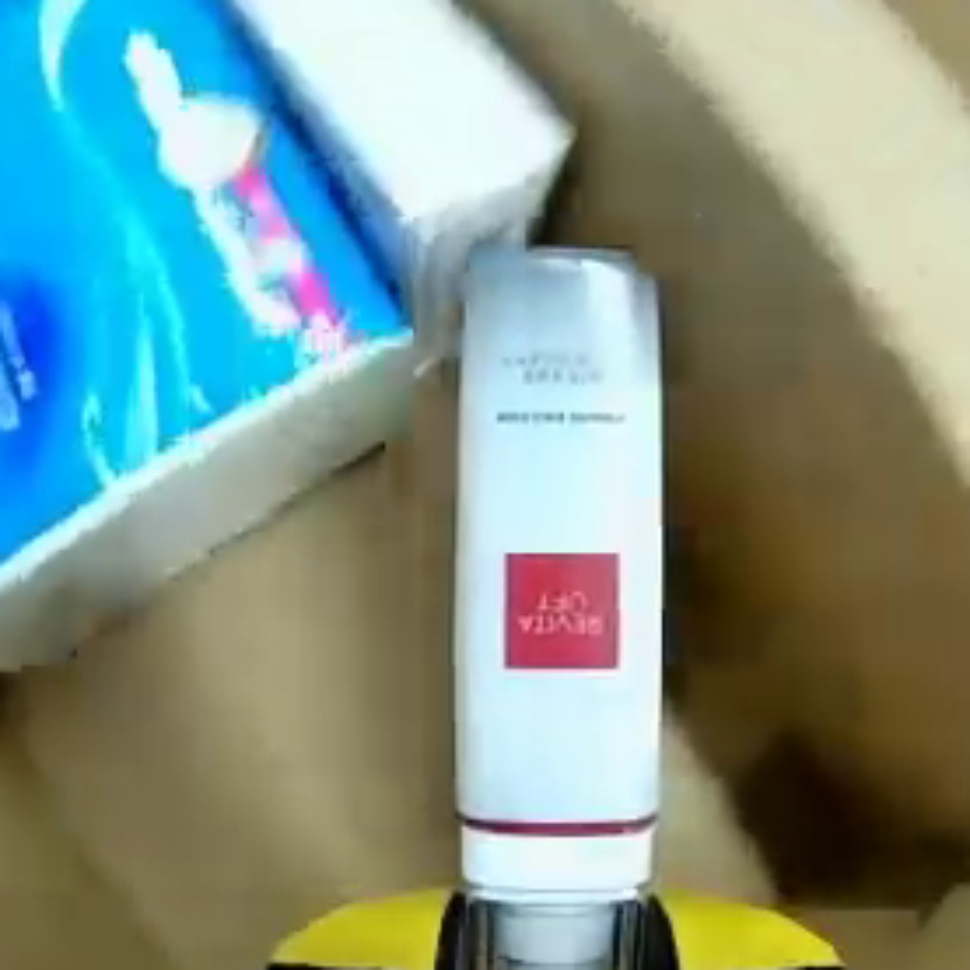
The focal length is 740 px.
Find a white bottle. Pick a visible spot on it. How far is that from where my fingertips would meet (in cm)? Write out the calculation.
Where the fingertips would meet: at (587, 871), depth: about 12.8 cm
White bottle: at (558, 527), depth: about 9.5 cm
Forward = object depth - fingertip depth = 9.5 - 12.8 = -3.3 cm
Right of the fingertips: about -0.7 cm
Down from the fingertips: about -6.1 cm
Straight-line distance = sqrt(forward^2 + right^2 + down^2) = sqrt((-3.3)^2 + (-0.7)^2 + (-6.1)^2) = 7.0 cm
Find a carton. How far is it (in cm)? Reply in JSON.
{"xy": [933, 604], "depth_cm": 9.4}
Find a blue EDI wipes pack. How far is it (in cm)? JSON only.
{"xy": [99, 281], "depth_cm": 9.0}
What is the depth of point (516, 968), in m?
0.100
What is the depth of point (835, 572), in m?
0.109
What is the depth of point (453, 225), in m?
0.098
